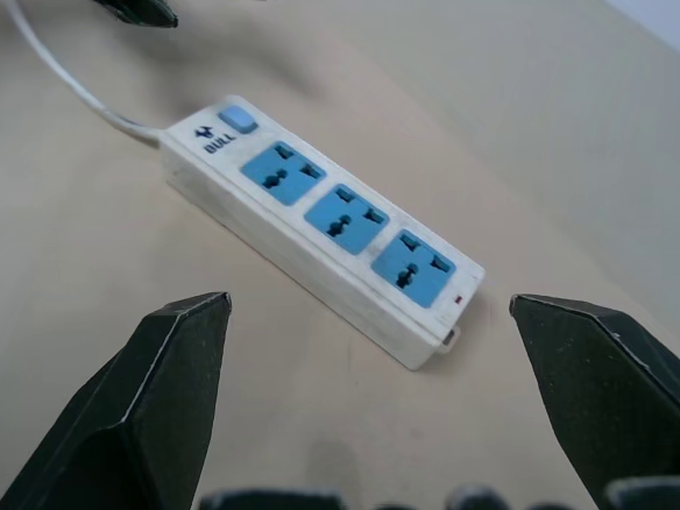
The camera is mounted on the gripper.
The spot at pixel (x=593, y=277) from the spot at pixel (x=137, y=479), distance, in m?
About 0.313 meters, straight-line.
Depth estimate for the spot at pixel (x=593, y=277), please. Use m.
Roughly 0.304 meters.
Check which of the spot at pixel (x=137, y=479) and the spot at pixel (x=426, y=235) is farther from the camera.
The spot at pixel (x=426, y=235) is the more distant one.
